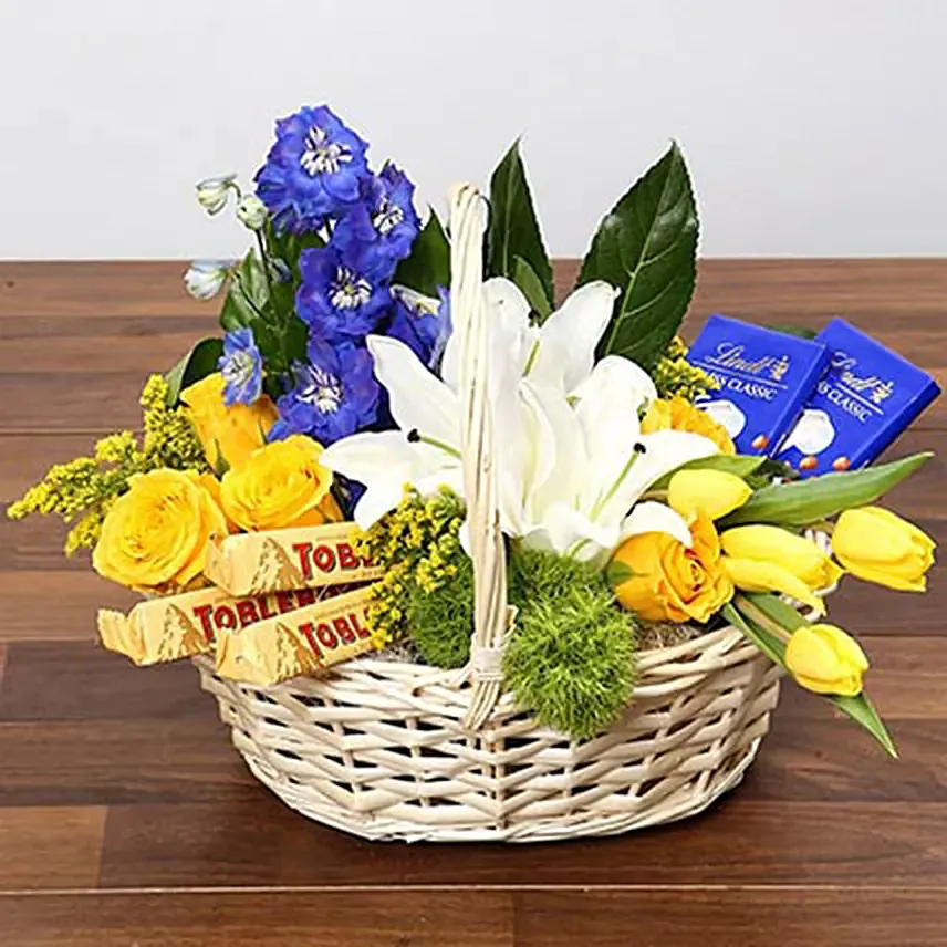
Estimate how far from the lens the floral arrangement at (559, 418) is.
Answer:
1696mm.
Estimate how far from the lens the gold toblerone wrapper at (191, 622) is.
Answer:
1699mm.
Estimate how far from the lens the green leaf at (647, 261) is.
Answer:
1844mm.
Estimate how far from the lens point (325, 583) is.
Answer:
1714mm.
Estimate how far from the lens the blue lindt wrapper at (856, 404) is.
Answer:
1891mm.
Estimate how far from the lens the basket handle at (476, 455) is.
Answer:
1602mm.
